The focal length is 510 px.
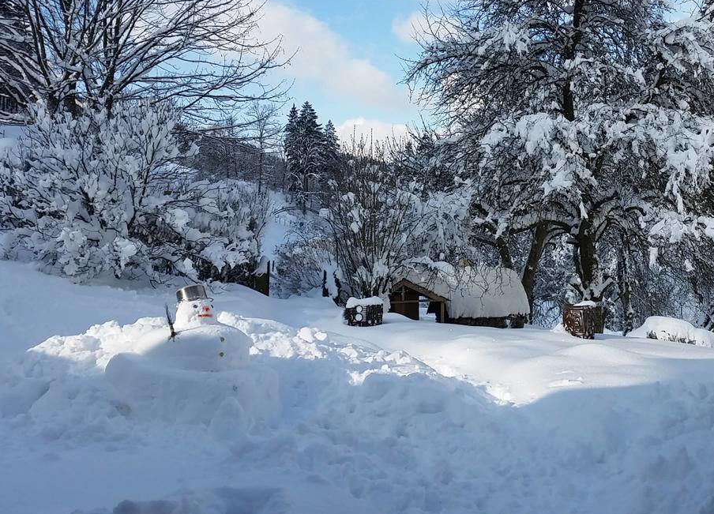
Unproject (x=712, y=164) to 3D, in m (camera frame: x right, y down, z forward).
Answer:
(7.82, -2.04, 11.14)

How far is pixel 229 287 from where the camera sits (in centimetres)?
1412

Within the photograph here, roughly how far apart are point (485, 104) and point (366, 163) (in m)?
3.34

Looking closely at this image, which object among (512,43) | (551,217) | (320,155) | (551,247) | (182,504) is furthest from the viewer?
(320,155)

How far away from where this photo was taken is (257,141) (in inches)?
634

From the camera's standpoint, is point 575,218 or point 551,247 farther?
point 551,247

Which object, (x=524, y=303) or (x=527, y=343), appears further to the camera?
(x=524, y=303)

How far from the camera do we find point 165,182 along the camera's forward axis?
40.3 feet

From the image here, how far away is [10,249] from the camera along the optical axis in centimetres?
1057

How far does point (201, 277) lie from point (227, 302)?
3.19 m

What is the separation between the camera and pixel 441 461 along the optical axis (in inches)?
160

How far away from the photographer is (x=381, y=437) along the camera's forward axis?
4419mm

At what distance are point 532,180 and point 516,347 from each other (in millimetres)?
5708

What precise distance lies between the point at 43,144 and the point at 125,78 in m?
4.14

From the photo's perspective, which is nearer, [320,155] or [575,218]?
[575,218]

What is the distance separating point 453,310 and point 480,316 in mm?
753

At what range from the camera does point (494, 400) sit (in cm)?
546

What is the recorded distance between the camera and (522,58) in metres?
12.0

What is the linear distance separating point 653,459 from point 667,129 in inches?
344

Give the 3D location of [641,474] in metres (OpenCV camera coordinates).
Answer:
(2.01, 1.53, 3.62)

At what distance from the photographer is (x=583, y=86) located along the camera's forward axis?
1155cm

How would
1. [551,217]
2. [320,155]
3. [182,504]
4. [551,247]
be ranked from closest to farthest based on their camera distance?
1. [182,504]
2. [551,217]
3. [551,247]
4. [320,155]

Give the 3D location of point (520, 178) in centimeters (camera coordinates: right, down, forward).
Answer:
(399, -193, 1235)
